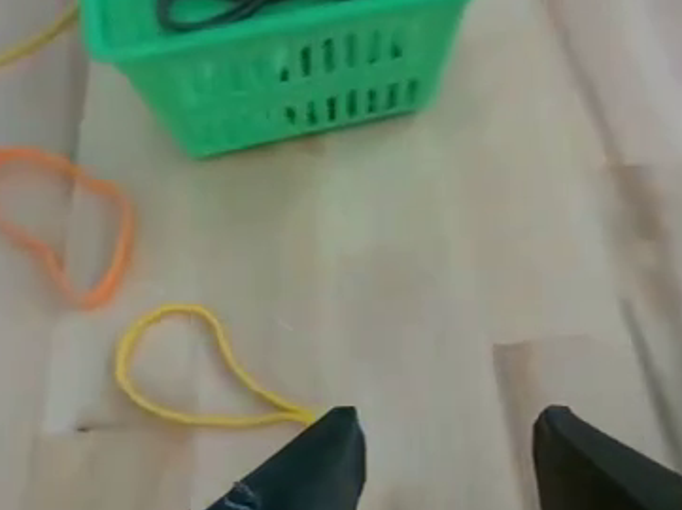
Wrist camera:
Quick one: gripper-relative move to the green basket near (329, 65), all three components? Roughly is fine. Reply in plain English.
The gripper-frame move from the fingertips to the green basket is 1 inch left, 3 inches up and 4 inches forward.

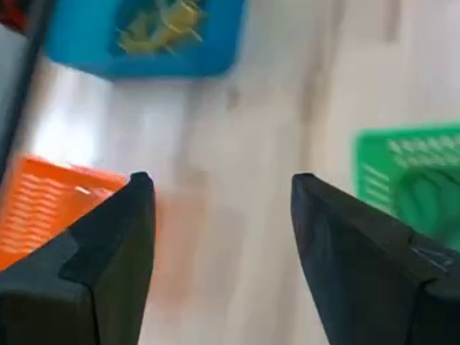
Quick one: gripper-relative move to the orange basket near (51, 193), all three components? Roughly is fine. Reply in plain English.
The gripper-frame move from the fingertips to the orange basket near (51, 193) is 6 inches left, 7 inches down and 12 inches forward.

